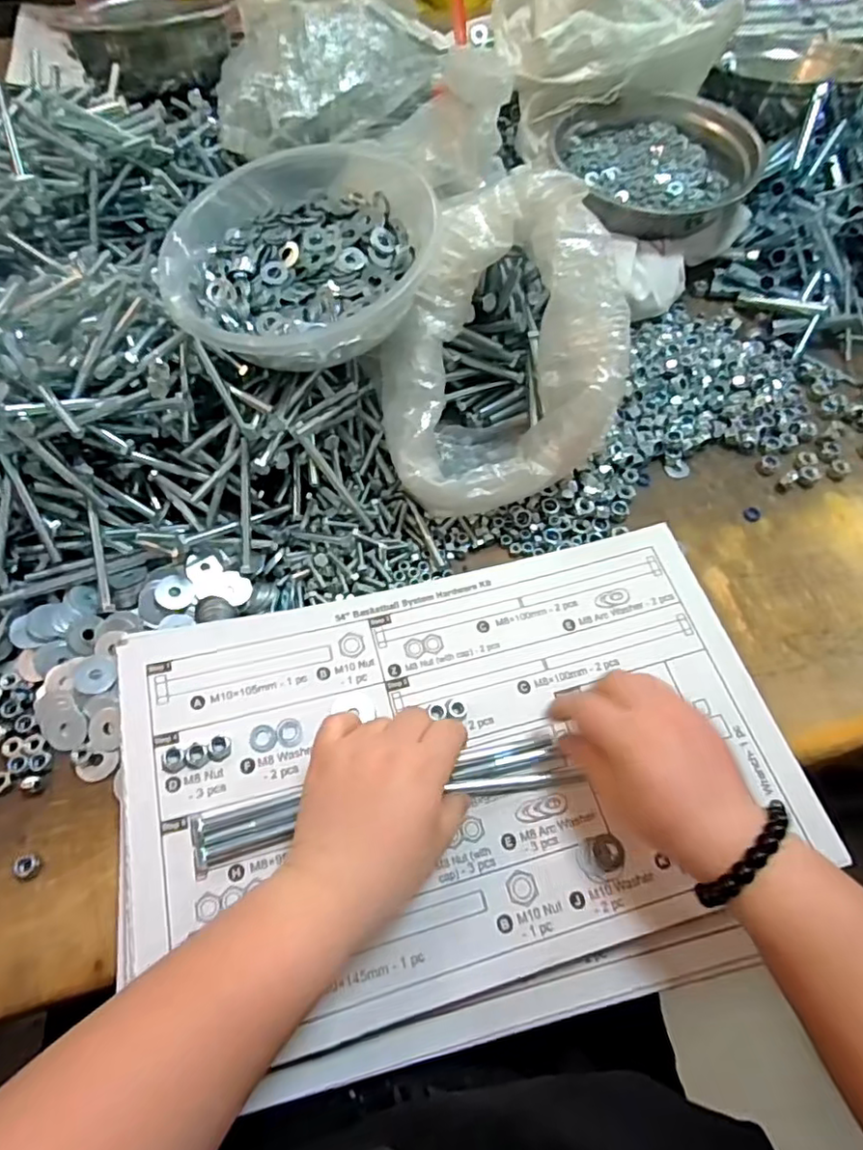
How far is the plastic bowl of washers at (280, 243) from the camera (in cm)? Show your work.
Edge pixels: (158, 257), (434, 257)
Physical size ≈ 20.9 cm
Apparent size = 434 - 158 = 276 px
Focal length ≈ 600 px
Distance = focal length * physical size / apparent size = 600 * 20.9 / 276 = 45.4 cm
